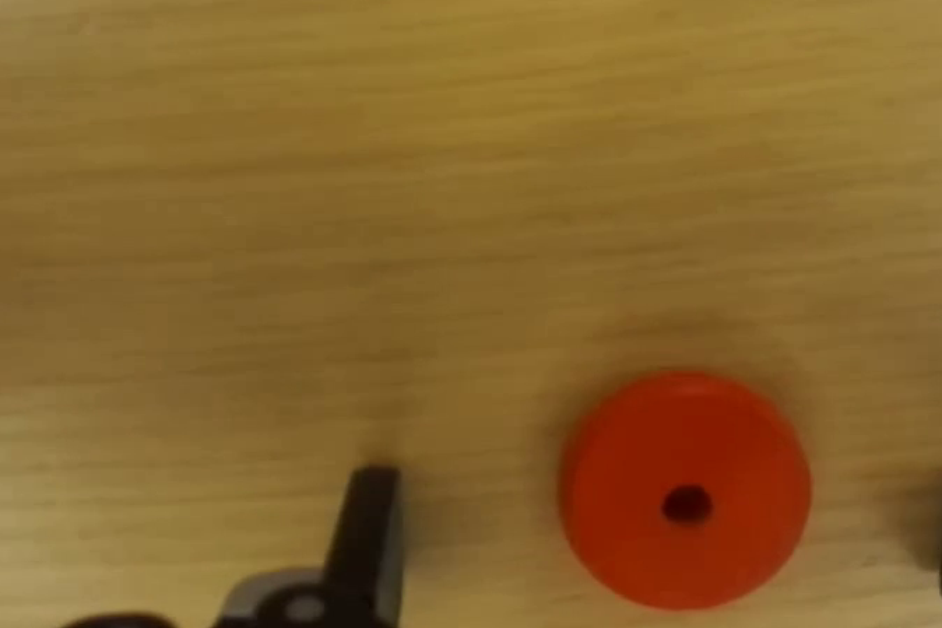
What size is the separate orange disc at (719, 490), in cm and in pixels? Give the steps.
Real span ≈ 3.6 cm
Endpoints: (562, 490), (811, 490)
Span in pixels = 811 − 562 = 249 px
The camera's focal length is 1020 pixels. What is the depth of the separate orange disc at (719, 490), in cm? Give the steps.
Distance = focal length × real span ÷ span in pixels = 1020 × 3.6 ÷ 249 = 14.7 cm
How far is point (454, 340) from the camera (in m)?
0.151
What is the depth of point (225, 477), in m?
0.158
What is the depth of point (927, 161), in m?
0.142
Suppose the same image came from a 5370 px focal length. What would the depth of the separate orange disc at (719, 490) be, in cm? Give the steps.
Distance = focal length × real span ÷ span in pixels = 5370 × 3.6 ÷ 249 = 77.6 cm
